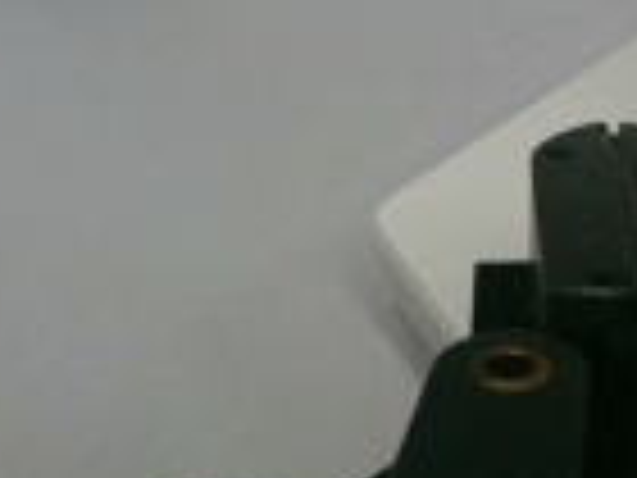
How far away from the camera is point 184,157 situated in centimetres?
18.8

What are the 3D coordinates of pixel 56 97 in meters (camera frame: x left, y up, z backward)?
(0.050, 0.028, -0.205)

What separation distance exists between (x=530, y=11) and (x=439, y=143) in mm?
34

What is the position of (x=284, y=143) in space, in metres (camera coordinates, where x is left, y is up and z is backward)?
(0.006, 0.018, -0.184)

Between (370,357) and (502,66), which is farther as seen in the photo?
(502,66)

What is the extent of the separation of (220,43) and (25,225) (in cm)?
4.9

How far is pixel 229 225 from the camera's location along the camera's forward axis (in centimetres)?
17.8

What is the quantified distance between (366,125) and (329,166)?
10 mm

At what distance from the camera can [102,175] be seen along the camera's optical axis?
0.191m

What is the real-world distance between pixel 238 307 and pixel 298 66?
0.167ft

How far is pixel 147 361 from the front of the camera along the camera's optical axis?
168 mm

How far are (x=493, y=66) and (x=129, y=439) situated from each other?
8.8 cm

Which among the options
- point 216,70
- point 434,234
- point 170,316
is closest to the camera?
point 434,234

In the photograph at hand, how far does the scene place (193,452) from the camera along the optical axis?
15.8 cm

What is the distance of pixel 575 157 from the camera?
0.322 ft

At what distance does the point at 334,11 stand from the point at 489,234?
0.080 m

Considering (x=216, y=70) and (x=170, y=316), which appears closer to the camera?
(x=170, y=316)

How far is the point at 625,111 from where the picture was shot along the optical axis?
0.454ft

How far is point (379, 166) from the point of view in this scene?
17.5 centimetres

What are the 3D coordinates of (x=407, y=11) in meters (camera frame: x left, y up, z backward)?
(-0.017, 0.045, -0.193)

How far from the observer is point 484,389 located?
0.227 feet

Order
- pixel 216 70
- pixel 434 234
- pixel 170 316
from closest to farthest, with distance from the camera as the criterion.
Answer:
pixel 434 234
pixel 170 316
pixel 216 70

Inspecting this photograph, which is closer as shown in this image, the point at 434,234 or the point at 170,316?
the point at 434,234
